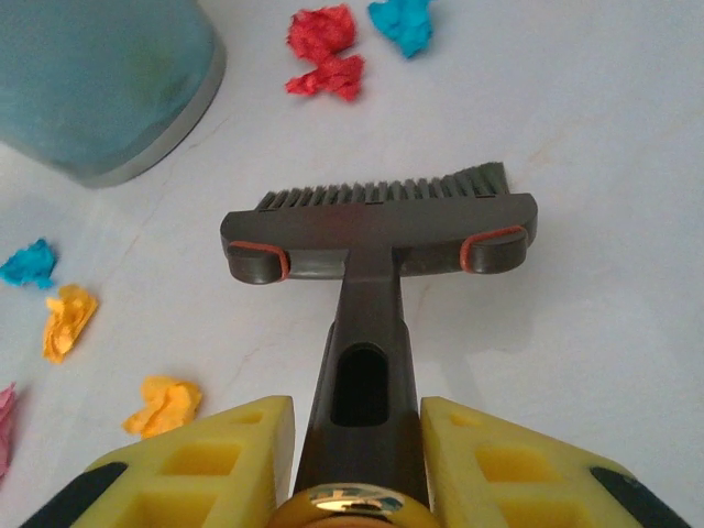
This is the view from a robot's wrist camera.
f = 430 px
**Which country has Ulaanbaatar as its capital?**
Mongolia

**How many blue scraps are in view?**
There are two blue scraps.

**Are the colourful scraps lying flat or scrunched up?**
They are scrunched up into small crumpled wads.

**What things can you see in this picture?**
I can see a dark brush held between yellow gripper fingers, crumpled scraps in several colours, and part of a blue-green object with a grey rim, all on a pale surface.

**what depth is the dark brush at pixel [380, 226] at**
17.9 cm

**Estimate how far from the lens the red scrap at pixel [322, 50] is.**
33.7 cm

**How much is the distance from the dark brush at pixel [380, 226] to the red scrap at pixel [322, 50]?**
22.1 cm

